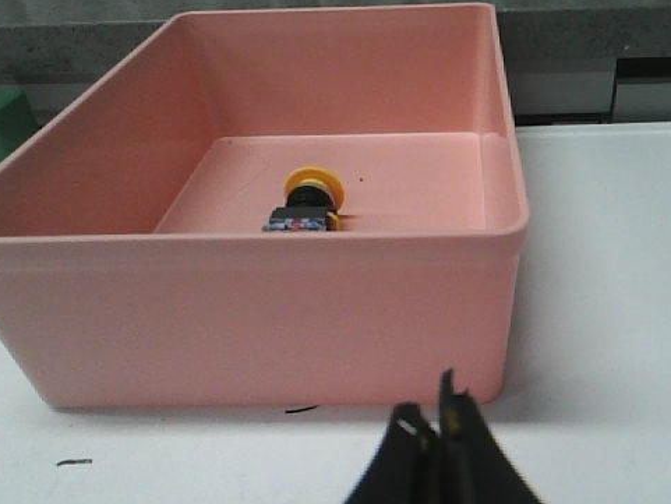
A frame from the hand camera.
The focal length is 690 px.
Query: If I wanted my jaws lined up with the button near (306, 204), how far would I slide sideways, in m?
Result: 0.078m to the left
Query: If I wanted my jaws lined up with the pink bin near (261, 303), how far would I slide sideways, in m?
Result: 0.071m to the left
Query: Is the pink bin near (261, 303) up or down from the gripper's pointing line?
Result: down
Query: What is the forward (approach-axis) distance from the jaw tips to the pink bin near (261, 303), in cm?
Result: 16.1cm
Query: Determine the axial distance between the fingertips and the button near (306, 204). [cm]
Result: 31.0cm
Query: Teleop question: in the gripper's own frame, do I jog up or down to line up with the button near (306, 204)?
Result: down
